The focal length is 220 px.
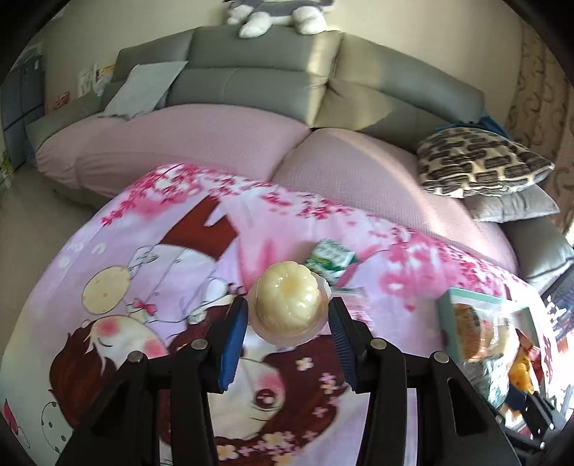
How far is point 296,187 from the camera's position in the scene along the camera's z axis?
1.363ft

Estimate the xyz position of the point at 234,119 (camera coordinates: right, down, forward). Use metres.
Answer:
(-0.171, -0.426, 0.637)

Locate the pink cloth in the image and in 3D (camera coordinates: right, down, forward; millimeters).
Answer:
(108, 233), at (-237, -18, 223)

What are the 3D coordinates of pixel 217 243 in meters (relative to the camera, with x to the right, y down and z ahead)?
(-0.079, -0.004, 0.249)

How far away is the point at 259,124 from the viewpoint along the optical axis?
2.090 ft

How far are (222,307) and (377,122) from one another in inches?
33.57

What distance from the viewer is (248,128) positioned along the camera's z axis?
1.957 feet

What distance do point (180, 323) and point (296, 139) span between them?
65.1 cm

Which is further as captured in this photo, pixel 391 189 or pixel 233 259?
pixel 391 189

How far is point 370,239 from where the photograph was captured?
1.019 feet

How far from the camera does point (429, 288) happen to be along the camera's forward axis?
0.865 ft

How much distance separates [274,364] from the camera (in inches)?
7.03

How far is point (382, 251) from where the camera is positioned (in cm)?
29.8

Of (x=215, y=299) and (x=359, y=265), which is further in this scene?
(x=359, y=265)

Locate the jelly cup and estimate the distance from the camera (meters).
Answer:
[289,305], 0.102 meters

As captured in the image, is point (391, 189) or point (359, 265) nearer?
point (359, 265)

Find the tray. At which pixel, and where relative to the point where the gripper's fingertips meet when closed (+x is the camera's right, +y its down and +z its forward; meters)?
(466, 292), offset (0.260, 0.031, 0.102)

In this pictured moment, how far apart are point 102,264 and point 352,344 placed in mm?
270

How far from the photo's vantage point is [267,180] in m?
0.455

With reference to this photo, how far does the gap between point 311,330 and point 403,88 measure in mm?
1025
